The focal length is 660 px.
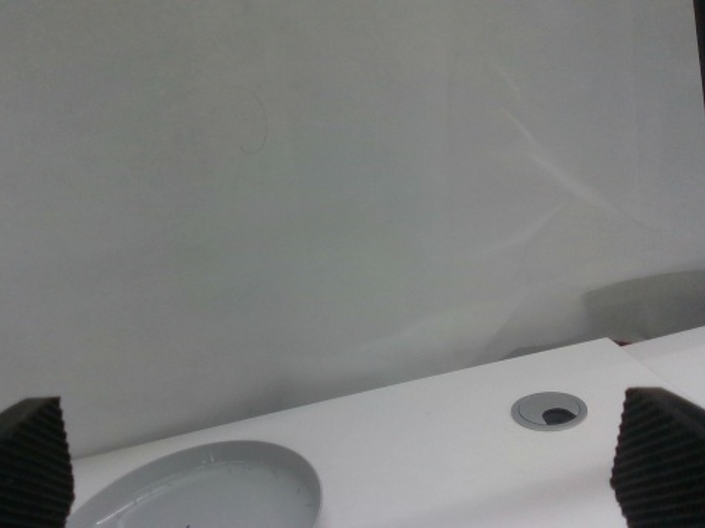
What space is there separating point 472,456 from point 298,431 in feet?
0.499

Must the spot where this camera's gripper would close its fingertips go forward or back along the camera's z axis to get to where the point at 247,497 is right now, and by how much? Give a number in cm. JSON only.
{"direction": "forward", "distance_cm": 35.9}

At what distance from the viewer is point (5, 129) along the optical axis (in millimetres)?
515

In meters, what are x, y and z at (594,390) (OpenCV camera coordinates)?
(0.199, 0.105, 0.562)

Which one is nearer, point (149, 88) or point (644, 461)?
point (644, 461)

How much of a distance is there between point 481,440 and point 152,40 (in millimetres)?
404

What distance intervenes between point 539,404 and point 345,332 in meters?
0.182

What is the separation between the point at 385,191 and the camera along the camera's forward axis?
23.61 inches

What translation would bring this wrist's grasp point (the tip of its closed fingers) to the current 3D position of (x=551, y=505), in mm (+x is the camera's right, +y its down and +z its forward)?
(124, 120, 307)

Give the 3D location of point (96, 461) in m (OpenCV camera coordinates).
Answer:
(-0.227, 0.175, 0.581)

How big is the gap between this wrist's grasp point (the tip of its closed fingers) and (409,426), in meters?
0.444

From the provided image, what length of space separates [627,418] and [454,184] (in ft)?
1.675

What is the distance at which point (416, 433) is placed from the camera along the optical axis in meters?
0.533

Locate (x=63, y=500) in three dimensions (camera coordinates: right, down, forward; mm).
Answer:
(-50, 41, 114)

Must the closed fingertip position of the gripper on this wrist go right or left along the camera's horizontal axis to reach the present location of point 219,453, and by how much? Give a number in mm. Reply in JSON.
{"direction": "left", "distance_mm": 107}

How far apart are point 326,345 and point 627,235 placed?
0.321m

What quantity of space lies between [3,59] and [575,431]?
0.516 metres

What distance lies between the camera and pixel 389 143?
1.935 ft

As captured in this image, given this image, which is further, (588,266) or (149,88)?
(588,266)

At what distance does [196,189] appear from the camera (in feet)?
1.831

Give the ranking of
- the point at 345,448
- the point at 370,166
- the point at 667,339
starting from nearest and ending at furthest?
1. the point at 345,448
2. the point at 370,166
3. the point at 667,339

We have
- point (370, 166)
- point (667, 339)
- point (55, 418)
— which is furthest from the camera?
point (667, 339)

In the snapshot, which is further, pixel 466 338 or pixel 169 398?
pixel 466 338

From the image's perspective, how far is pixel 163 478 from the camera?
515 mm

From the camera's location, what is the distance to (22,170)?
20.67 inches

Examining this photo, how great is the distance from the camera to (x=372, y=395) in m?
0.612

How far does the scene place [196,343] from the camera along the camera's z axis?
0.592 meters
